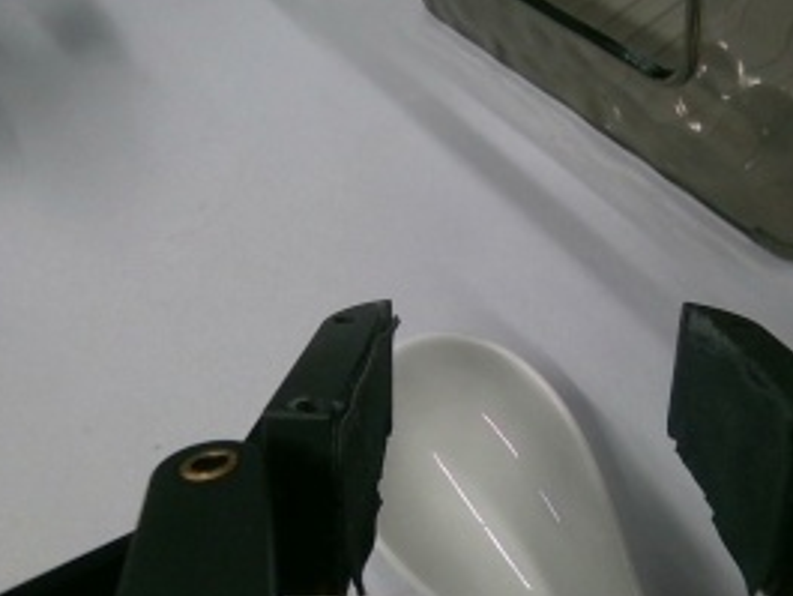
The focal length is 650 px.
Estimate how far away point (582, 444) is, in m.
0.11
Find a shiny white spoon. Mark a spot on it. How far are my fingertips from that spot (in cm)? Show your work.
Where the fingertips would meet: pixel (520, 340), depth ~ 11.2 cm
Shiny white spoon: pixel (498, 528), depth ~ 10.6 cm
Forward = object depth - fingertip depth = 10.6 - 11.2 = -0.6 cm
Right of the fingertips ~ -0.4 cm
Down from the fingertips ~ 3.0 cm
Straight-line distance = sqrt(forward**2 + right**2 + down**2) = sqrt((-0.6)**2 + (-0.4)**2 + 3.0**2) = 3.1 cm
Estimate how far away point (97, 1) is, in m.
0.27
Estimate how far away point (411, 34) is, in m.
0.21
